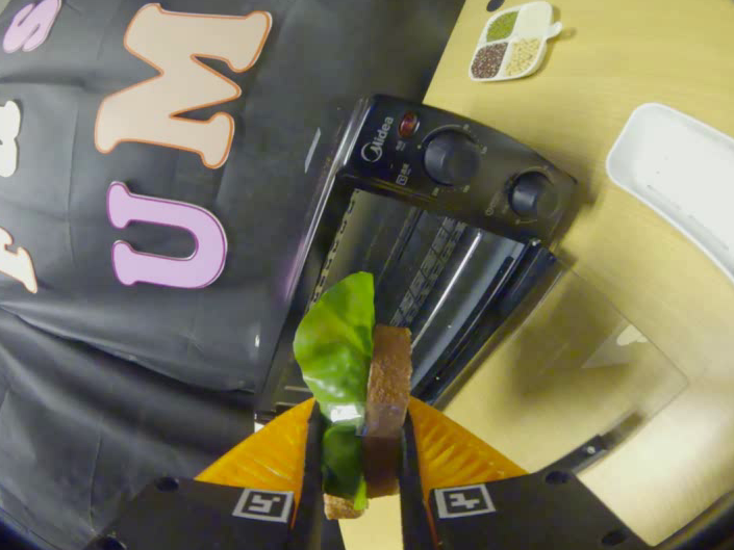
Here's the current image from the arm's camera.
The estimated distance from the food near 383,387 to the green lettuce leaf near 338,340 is three centimetres.
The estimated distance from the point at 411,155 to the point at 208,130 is fifty-four centimetres.
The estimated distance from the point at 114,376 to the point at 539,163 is one hundred eighteen centimetres.
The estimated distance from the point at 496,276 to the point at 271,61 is fifty-seven centimetres.
